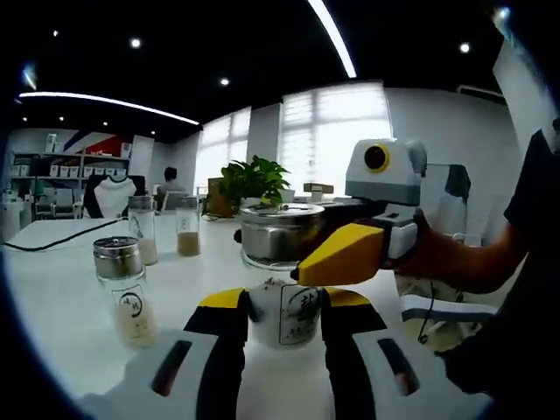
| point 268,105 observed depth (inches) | 110 |
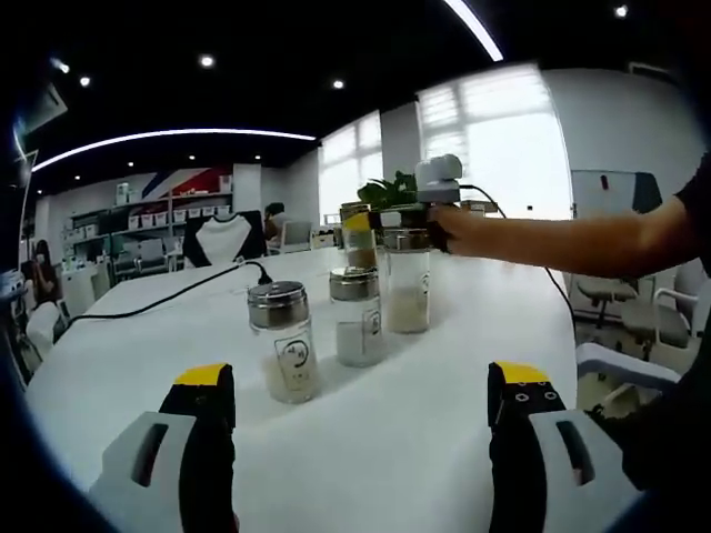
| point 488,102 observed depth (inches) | 66 |
